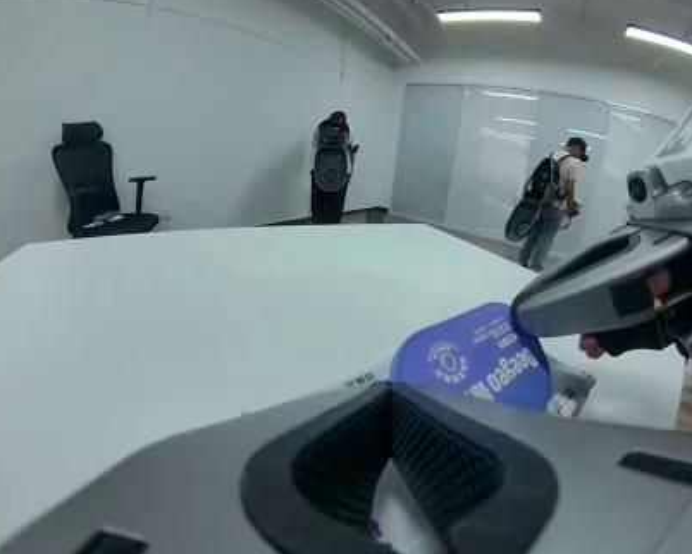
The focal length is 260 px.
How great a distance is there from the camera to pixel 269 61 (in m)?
2.14

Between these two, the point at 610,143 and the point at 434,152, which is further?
the point at 434,152

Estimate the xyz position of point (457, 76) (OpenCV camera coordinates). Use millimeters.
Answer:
(1607, -3088, 3080)

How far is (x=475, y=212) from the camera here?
11.743ft

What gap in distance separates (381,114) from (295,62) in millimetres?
1796

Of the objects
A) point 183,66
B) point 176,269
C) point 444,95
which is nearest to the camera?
point 176,269

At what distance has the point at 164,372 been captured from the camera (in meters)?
0.17

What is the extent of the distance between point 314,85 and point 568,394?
3.49 metres

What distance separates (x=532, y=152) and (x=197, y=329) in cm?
414.7

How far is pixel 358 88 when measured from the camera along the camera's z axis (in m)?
3.16

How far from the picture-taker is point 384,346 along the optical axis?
0.21 metres

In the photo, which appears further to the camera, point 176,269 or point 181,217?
point 181,217

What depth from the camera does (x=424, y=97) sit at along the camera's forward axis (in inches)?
137.70

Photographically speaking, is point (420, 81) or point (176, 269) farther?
point (420, 81)

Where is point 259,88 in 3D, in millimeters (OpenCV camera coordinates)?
(-924, -1843, 2204)

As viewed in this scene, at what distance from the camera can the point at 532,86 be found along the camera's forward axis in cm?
249.2

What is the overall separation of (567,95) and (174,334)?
4.45 meters

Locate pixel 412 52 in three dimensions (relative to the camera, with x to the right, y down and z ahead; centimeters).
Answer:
(84.8, -325.5, 290.5)

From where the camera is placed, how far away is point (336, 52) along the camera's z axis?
104.63 inches

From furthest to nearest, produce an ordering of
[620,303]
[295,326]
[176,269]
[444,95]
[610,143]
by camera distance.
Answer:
[444,95]
[610,143]
[176,269]
[295,326]
[620,303]

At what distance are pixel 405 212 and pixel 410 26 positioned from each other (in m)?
3.15

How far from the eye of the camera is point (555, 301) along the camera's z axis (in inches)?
4.00

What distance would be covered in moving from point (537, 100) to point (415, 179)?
88.68 inches
